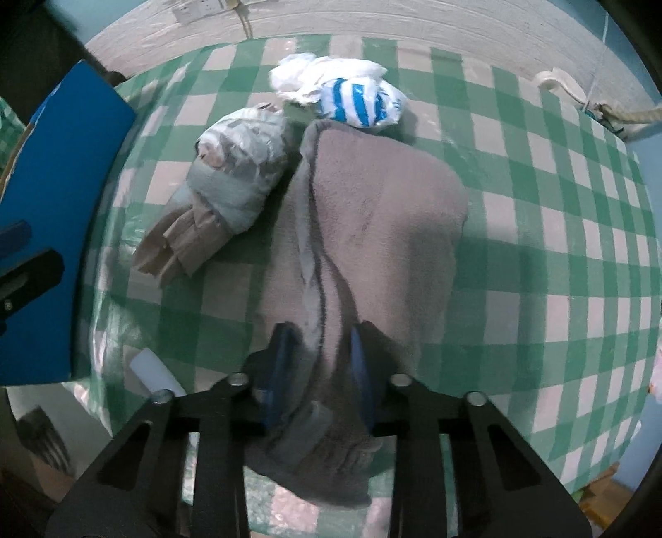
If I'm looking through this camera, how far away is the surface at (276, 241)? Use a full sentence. The camera's distance to the surface at (276, 241) comes out to 0.132 meters.
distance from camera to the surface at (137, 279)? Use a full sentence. The image puts the surface at (137, 279) at a depth of 0.146 meters.
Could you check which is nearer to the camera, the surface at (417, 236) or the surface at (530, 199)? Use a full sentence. In the depth comparison of the surface at (417, 236) and the surface at (530, 199), the closer one is the surface at (417, 236).
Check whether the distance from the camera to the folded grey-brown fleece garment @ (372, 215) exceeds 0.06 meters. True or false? True.
